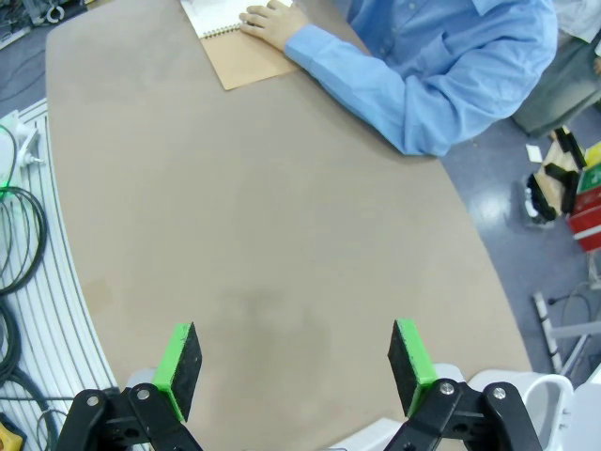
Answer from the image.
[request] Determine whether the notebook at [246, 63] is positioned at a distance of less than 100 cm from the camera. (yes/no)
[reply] Yes
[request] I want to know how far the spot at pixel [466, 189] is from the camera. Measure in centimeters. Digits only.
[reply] 158.7
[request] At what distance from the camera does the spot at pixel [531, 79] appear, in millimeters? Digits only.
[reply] 412
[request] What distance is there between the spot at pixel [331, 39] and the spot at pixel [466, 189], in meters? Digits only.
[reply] 1.341
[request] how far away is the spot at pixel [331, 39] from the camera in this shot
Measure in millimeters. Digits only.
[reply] 508
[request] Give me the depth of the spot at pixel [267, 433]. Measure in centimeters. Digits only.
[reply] 39.9
